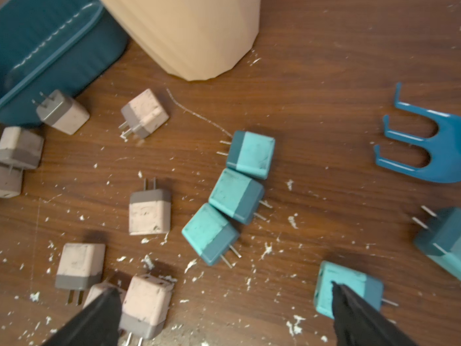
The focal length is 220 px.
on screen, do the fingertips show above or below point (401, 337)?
above
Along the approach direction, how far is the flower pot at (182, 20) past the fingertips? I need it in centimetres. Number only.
18.2
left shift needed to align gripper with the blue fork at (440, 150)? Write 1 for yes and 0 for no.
0
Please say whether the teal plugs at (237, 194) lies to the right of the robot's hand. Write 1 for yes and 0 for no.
1
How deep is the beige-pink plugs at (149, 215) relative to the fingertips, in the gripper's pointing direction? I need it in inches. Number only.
5.3
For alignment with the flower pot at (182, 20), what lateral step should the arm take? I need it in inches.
1.3 to the left
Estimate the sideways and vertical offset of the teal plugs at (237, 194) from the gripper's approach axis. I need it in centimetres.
2.0 to the right, 3.0 down
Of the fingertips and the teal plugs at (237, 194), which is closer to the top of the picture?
the teal plugs at (237, 194)
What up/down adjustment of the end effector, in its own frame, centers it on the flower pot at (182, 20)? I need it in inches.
4.5 up
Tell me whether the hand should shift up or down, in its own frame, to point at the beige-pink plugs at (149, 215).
down
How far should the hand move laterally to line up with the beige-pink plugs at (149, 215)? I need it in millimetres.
75 to the left
